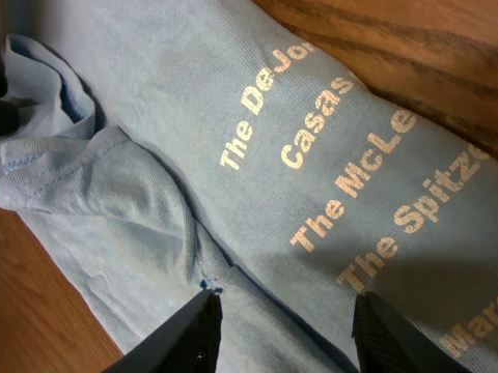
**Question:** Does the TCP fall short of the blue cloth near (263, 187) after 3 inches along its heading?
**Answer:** No

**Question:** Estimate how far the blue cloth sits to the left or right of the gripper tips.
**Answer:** Left: 0.3 inches

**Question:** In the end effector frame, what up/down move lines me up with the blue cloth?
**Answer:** Up: 0.9 inches

